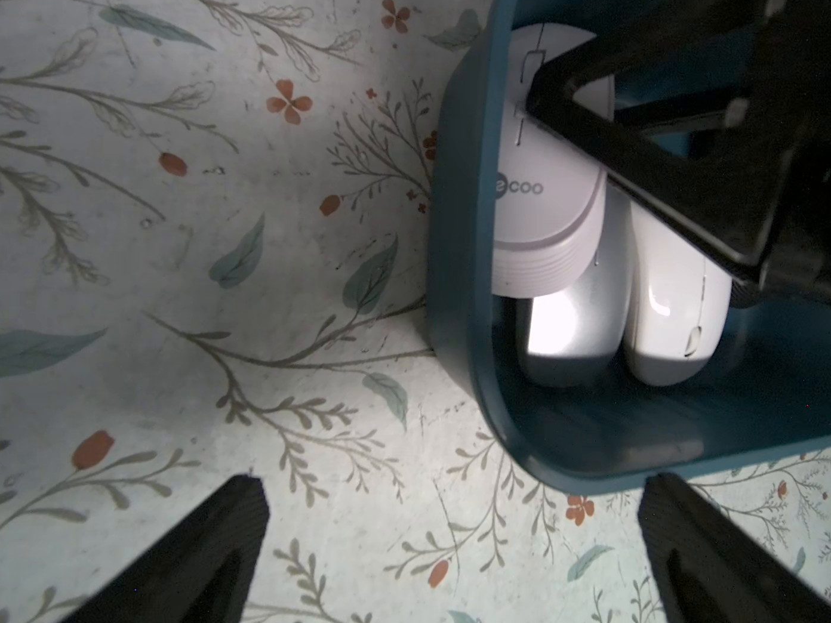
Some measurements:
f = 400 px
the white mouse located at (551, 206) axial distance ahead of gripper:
6.1 cm
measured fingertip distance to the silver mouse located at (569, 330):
9.1 cm
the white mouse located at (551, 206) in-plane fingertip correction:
right by 3.4 cm; up by 4.6 cm
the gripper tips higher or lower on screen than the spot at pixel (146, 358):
lower
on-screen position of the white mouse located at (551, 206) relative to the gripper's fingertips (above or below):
above
